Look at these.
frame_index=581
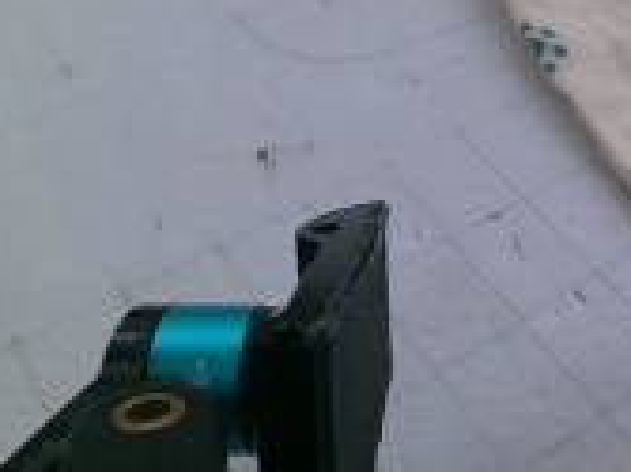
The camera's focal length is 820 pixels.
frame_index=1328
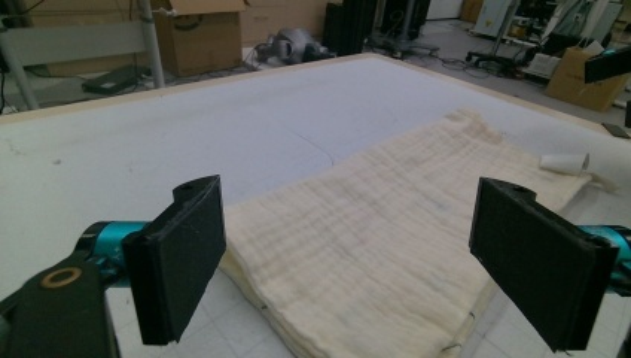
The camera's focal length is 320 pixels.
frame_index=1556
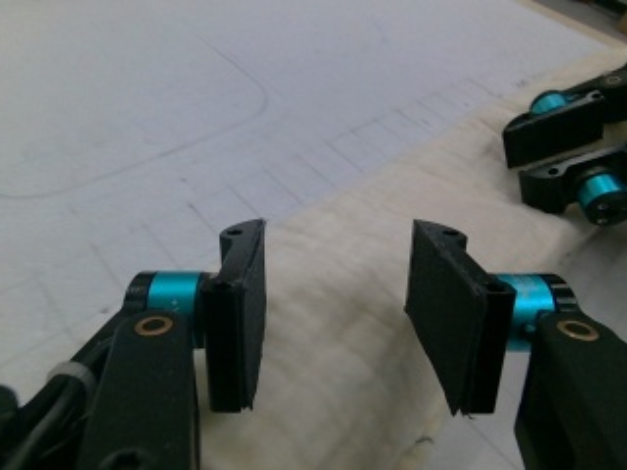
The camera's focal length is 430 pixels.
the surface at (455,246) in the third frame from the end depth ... 16.6 centimeters.
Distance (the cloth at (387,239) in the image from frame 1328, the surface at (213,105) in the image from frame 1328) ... 25.4 centimeters.
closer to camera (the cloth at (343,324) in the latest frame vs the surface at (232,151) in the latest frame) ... The cloth at (343,324) in the latest frame.
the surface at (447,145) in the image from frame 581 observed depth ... 18.5 centimeters.
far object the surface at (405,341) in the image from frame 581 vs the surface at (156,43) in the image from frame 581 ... The surface at (156,43) in the image from frame 581.
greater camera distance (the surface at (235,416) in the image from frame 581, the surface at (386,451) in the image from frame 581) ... The surface at (386,451) in the image from frame 581.
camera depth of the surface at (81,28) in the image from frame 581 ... 22.0 centimeters.
